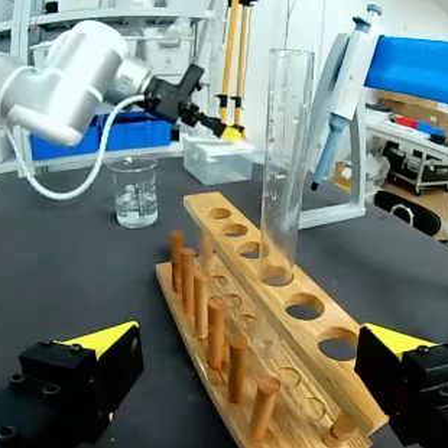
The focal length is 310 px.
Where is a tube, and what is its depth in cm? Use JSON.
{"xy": [292, 67], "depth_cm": 11.8}
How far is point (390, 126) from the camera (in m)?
1.87
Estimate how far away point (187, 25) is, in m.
1.37
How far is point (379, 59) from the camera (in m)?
0.28
